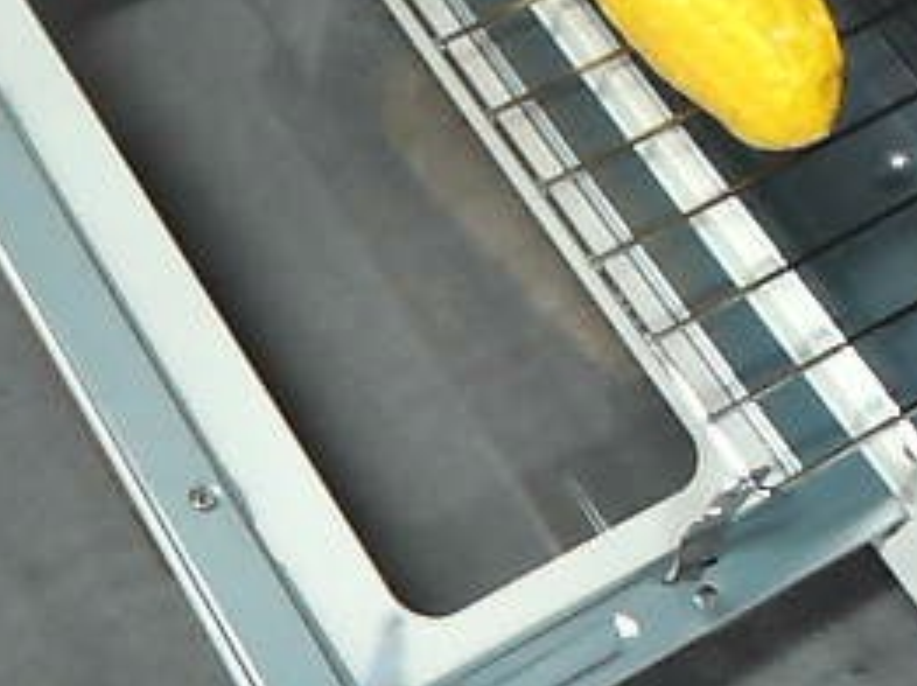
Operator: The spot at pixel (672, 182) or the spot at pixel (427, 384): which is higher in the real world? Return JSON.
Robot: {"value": "spot at pixel (672, 182)"}
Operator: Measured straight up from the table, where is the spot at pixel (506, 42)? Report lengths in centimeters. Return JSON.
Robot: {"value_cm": 3.2}
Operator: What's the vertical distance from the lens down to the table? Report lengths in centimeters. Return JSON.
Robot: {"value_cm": 38.9}
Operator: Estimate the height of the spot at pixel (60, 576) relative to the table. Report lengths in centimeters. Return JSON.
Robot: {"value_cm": 0.0}
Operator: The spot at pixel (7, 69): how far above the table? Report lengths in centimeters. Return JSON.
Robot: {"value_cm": 3.2}
